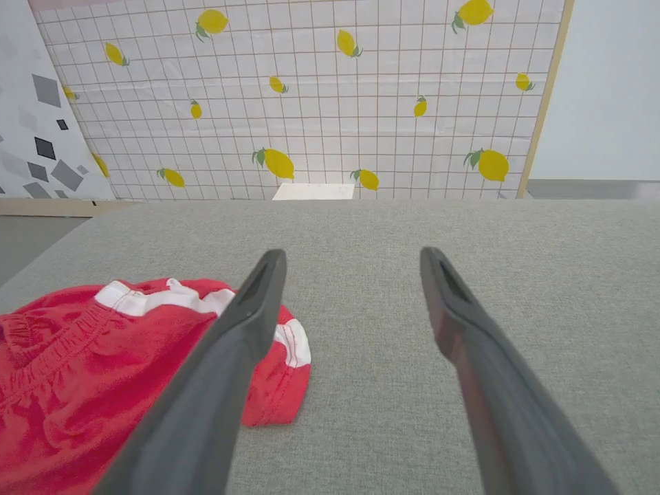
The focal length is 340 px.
(1) Compute the depth of pixel 109,385 in camera coordinates.
Solution: Pixel 109,385 sits about 6.9 inches away.
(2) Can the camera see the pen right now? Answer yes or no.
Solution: no
(3) Need depth of the garment at 59,364 from the camera. It may not be in the frame, in which case answer absent.
Solution: It's roughly 7.5 inches from the lens.
(4) Tell me how far into the scene pixel 405,440 sits, measured from the camera.
Solution: Roughly 7.7 inches from the viewpoint.
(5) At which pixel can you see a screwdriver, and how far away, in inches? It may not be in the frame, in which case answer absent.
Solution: absent
